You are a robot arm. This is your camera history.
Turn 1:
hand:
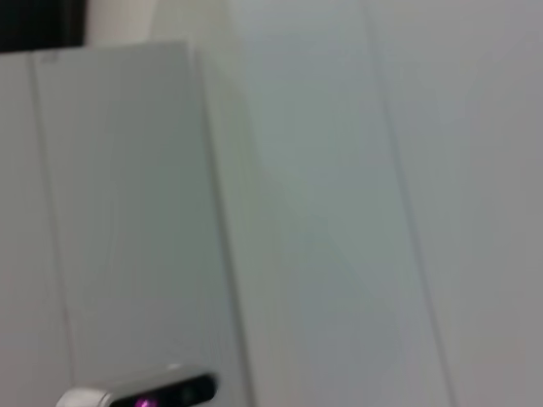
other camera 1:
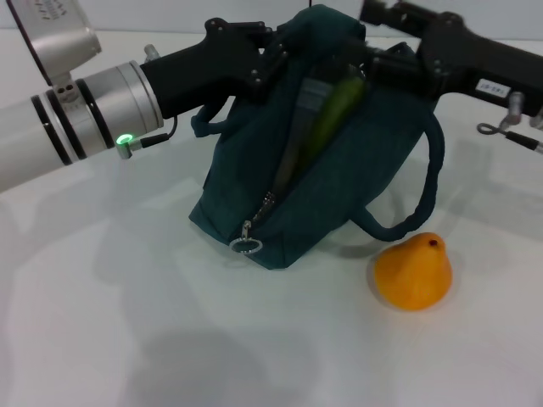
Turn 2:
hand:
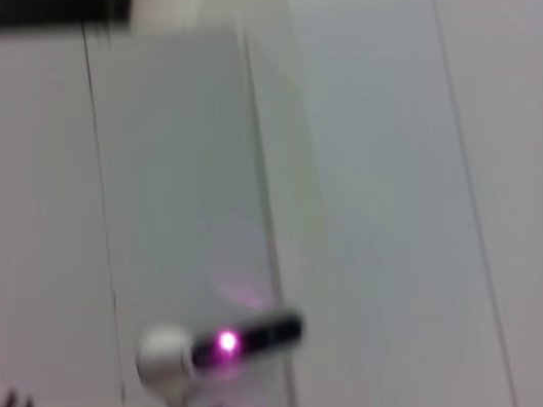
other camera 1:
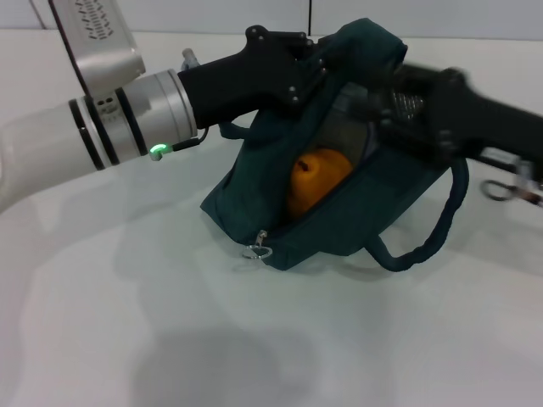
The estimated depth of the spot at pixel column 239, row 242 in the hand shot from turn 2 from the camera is 138cm.
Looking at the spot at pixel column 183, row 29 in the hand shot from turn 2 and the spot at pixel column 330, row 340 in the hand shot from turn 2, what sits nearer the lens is the spot at pixel column 330, row 340 in the hand shot from turn 2.
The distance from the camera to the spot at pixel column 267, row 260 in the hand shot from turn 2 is 138cm.
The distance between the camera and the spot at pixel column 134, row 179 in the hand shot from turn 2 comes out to 138cm.
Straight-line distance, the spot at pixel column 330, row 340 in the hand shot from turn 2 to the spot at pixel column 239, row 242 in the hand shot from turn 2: 39cm.
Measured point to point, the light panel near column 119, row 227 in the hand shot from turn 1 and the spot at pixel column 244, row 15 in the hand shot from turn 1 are 55cm apart.
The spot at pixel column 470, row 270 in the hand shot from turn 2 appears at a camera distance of 67cm.
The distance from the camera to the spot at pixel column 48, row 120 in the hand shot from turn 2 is 139cm.
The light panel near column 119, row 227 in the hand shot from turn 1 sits 133cm from the camera.
